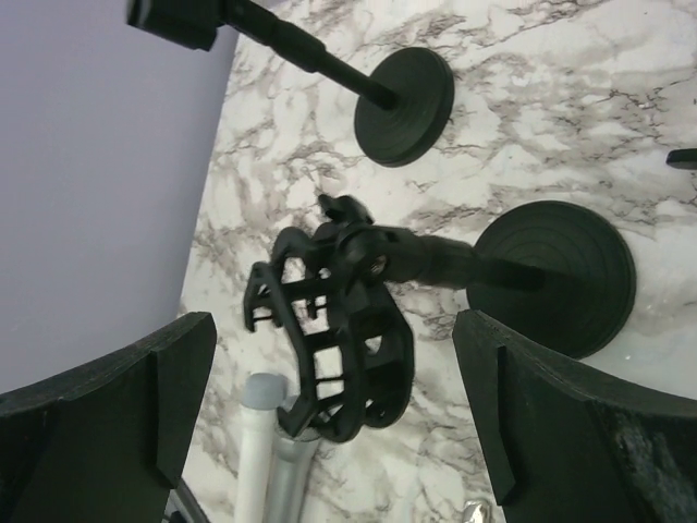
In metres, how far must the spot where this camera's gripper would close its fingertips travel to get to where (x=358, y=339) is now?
0.029

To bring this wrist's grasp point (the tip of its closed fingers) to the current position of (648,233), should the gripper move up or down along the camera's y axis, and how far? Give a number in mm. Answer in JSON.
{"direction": "up", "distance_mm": 38}

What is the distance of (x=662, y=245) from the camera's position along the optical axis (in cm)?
24.8

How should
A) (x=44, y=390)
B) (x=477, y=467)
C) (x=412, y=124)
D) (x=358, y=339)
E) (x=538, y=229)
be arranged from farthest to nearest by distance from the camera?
(x=412, y=124), (x=477, y=467), (x=538, y=229), (x=358, y=339), (x=44, y=390)

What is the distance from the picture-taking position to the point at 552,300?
0.895ft

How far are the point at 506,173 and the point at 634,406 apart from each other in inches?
11.26

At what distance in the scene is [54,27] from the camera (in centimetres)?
56.4

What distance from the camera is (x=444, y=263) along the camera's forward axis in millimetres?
192

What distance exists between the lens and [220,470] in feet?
1.858

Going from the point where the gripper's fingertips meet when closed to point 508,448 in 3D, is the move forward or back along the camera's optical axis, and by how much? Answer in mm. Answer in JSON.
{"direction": "back", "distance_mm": 48}

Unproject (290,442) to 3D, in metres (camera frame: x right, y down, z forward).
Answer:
(-0.058, 0.169, 0.403)

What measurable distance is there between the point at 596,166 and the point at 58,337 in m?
0.732

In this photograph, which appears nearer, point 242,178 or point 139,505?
point 139,505

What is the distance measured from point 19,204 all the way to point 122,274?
0.552 ft

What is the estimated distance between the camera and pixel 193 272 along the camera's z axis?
0.690 metres

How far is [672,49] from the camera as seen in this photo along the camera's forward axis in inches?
10.08

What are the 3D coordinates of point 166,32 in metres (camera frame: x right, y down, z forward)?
(-0.108, -0.134, 0.245)

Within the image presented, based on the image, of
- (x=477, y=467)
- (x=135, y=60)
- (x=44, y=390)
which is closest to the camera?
(x=44, y=390)

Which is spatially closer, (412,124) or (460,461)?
(460,461)

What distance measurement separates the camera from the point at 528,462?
0.089 metres

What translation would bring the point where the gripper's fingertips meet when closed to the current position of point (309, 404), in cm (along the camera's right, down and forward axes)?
(-1.1, 3.9, 2.7)

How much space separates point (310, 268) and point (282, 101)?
16.68 inches

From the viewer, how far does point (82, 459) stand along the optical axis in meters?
0.076

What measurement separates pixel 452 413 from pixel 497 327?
24.1 centimetres

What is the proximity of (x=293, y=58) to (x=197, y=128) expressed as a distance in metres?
0.458

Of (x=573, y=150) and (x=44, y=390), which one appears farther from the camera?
(x=573, y=150)

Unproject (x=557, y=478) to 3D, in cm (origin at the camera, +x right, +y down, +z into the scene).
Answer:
(3.8, 3.9, 7.7)
